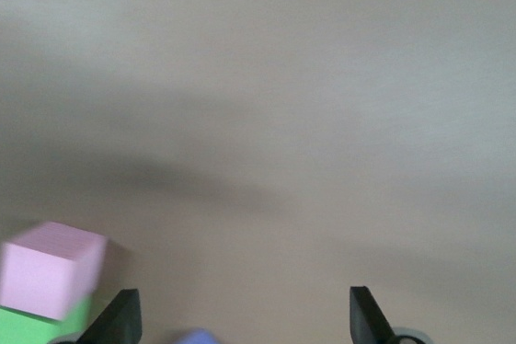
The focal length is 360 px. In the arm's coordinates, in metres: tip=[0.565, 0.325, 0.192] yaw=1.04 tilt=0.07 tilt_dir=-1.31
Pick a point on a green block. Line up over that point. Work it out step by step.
Green block: pixel (17, 335)
Going straight down, the gripper lands at: (266, 192)
Gap right in the image ≈ -0.212 m
Gap up in the image ≈ -0.106 m
Image right, in the arm's axes = (cos(yaw), sin(yaw)) = (cos(1.04), sin(1.04)) = (0.506, 0.862)
Image up, in the arm's axes = (-sin(yaw), cos(yaw)) = (-0.862, 0.506)
Move = gap right × image right + gap up × image up = -0.212 × (0.506, 0.862) + (-0.106) × (-0.862, 0.506) = (-0.016, -0.236) m
Target = tip + move = (0.565, 0.325) + (-0.016, -0.236) = (0.549, 0.089) m
Length of the move = √((-0.016)² + (-0.236)²) = 0.237 m
Lined up before the move (within 0.02 m)? 0.237 ≥ 0.02, so no
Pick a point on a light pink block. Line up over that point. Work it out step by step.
Light pink block: pixel (50, 266)
Going straight down, the gripper lands at: (266, 192)
Gap right in the image ≈ -0.179 m
Gap up in the image ≈ -0.046 m
Image right, in the arm's axes = (cos(yaw), sin(yaw)) = (cos(1.04), sin(1.04)) = (0.506, 0.862)
Image up, in the arm's axes = (-sin(yaw), cos(yaw)) = (-0.862, 0.506)
Move = gap right × image right + gap up × image up = -0.179 × (0.506, 0.862) + (-0.046) × (-0.862, 0.506) = (-0.051, -0.178) m
Target = tip + move = (0.565, 0.325) + (-0.051, -0.178) = (0.514, 0.147) m
Length of the move = √((-0.051)² + (-0.178)²) = 0.185 m
Lined up before the move (within 0.02 m)? 0.185 ≥ 0.02, so no
